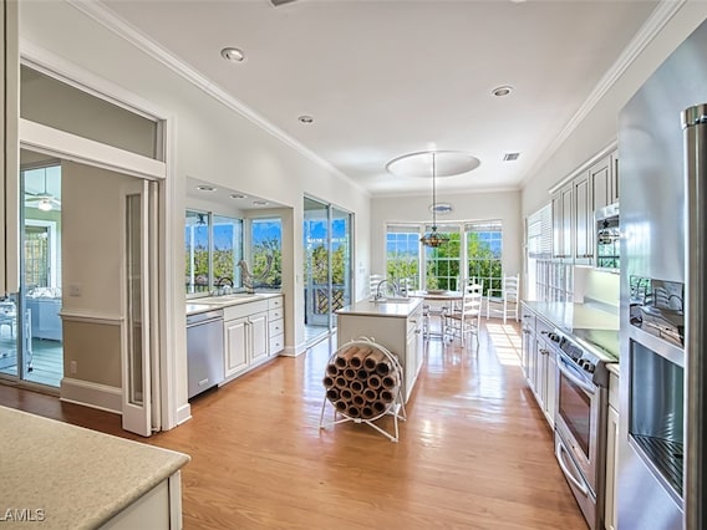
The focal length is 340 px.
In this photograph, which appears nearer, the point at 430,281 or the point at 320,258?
the point at 320,258

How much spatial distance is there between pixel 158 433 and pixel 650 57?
4436 millimetres

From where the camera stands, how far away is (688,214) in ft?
2.06

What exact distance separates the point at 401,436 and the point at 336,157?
13.2 ft

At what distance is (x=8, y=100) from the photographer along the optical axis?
1.76 feet

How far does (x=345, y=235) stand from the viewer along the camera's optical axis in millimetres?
6795

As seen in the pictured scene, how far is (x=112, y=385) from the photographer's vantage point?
10.3ft

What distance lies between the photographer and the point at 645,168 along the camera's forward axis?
1.00m

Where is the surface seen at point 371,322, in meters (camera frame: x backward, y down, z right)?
(-3.10, 0.52, 0.17)

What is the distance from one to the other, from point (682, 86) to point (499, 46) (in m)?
2.02

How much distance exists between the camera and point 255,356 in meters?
4.21

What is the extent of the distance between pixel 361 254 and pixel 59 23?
594 centimetres

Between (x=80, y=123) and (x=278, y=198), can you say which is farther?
(x=278, y=198)

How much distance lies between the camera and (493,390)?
11.9 feet

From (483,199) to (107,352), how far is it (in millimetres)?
7215

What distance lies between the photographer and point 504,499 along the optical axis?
6.52 ft

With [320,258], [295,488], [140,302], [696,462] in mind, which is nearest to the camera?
[696,462]

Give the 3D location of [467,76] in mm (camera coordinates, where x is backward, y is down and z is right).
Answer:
(-2885, -1587, 960)

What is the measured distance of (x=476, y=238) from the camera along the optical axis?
7.84m

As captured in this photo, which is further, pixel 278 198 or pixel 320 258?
pixel 320 258

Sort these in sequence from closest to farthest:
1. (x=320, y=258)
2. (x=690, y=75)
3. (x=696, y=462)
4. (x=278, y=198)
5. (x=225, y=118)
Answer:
1. (x=696, y=462)
2. (x=690, y=75)
3. (x=225, y=118)
4. (x=278, y=198)
5. (x=320, y=258)

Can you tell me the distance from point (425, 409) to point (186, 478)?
1.97 metres

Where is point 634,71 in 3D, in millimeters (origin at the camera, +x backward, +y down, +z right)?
(-2467, -1400, 2032)
